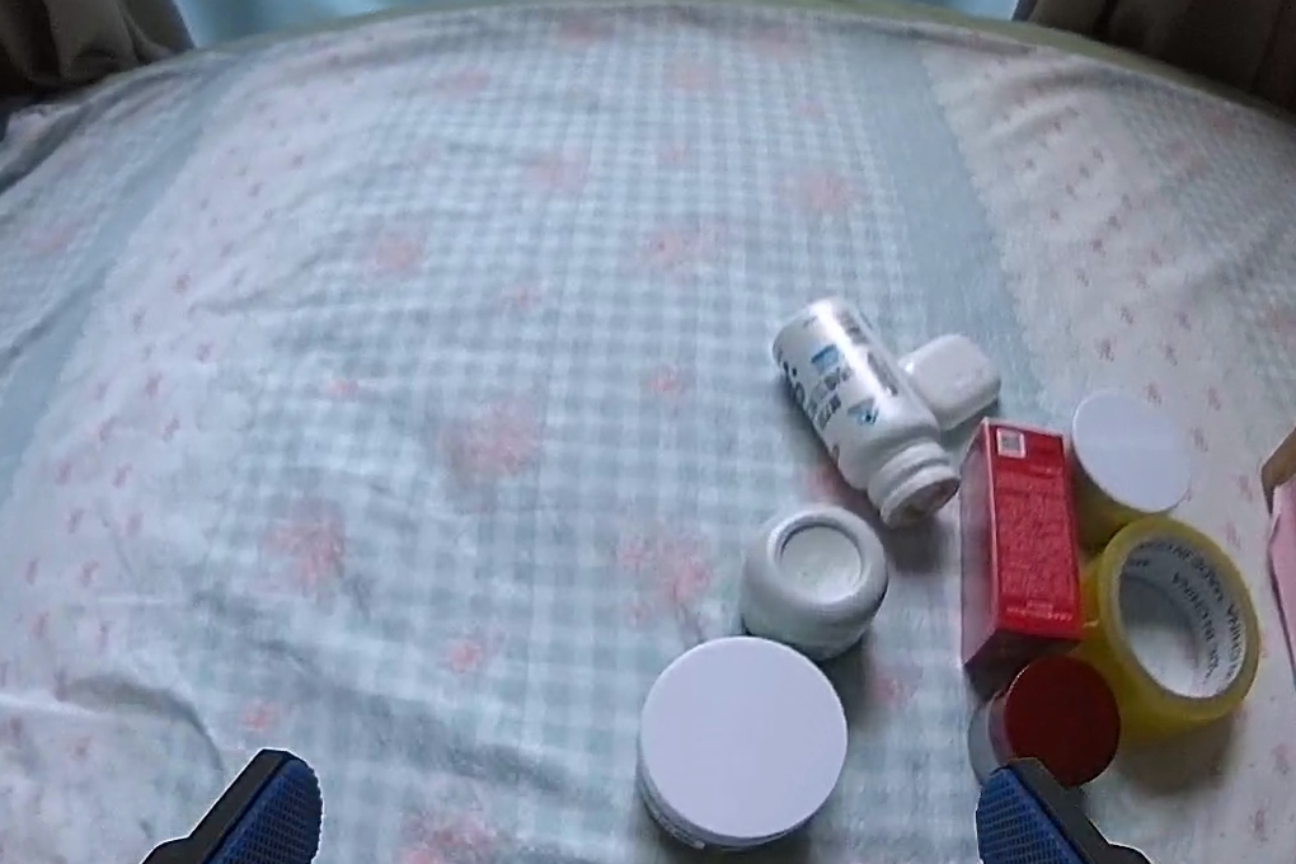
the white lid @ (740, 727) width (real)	6.8 centimeters
